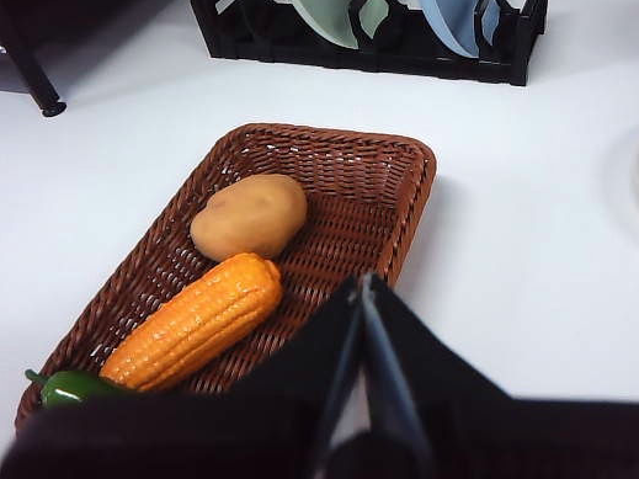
As far as I can tell, the green cucumber is 325 millimetres from the camera.
The estimate for the length of the tan potato is 85 millimetres.
The range from the camera to the tan potato is 401 millimetres.
Measured point to point, the tan potato at [251, 216] and the green cucumber at [74, 387] are 150 millimetres apart.
The camera sees the orange corn at a depth of 359 millimetres.
